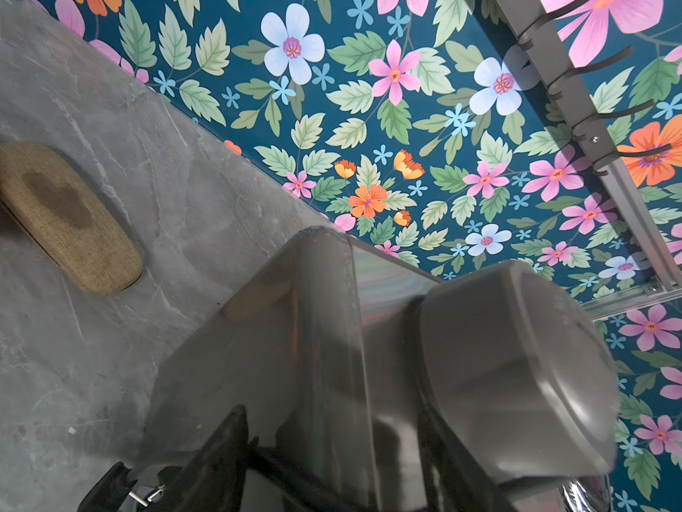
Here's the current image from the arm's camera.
Tell me: the point at (x=429, y=188) or the point at (x=183, y=154), which is nearer the camera? The point at (x=183, y=154).
Between the point at (x=51, y=269) and the point at (x=629, y=368), which is further from where the shot was taken? The point at (x=629, y=368).
Depth of the point at (x=593, y=262) from the viewer (cm)? About 62.9 cm.
